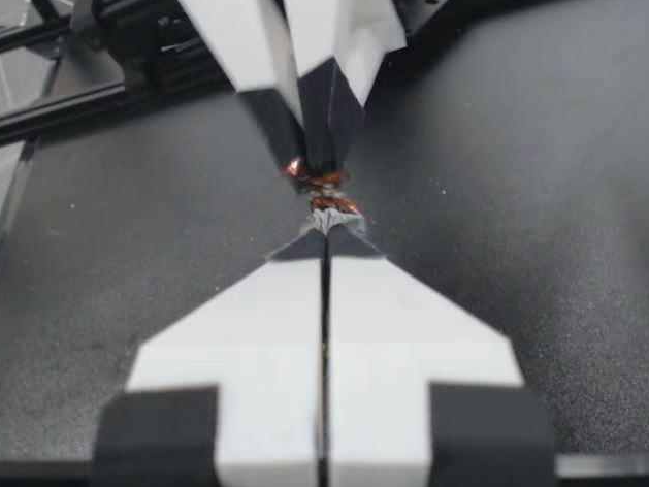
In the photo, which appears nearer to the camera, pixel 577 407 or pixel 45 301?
pixel 577 407

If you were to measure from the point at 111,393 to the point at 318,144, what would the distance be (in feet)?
1.00

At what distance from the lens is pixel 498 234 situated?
398 millimetres

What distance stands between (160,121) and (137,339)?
0.741 feet

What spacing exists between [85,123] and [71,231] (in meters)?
0.14

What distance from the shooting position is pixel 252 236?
45.2 centimetres

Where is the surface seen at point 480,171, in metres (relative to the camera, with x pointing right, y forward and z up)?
(0.103, 0.435, 0.047)

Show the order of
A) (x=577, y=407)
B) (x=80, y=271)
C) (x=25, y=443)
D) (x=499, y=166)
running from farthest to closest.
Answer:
(x=80, y=271), (x=499, y=166), (x=25, y=443), (x=577, y=407)

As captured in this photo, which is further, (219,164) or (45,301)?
(219,164)

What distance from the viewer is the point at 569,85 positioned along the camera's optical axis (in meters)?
0.47

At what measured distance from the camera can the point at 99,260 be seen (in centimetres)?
47.8

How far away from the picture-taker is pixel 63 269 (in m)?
0.48

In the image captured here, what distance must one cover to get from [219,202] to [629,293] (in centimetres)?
28.0

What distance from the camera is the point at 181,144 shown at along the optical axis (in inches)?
21.26

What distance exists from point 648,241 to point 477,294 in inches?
3.90

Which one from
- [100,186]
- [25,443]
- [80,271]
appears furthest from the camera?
[100,186]

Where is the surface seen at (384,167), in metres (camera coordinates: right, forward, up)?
(0.042, 0.461, 0.053)

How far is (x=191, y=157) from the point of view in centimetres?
52.6

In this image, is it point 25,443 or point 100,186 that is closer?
point 25,443

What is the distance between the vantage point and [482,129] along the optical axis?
1.508 ft

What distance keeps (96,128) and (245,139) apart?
0.523 ft

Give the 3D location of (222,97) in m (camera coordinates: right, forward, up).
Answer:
(-0.088, 0.569, 0.126)

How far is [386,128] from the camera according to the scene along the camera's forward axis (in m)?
0.49
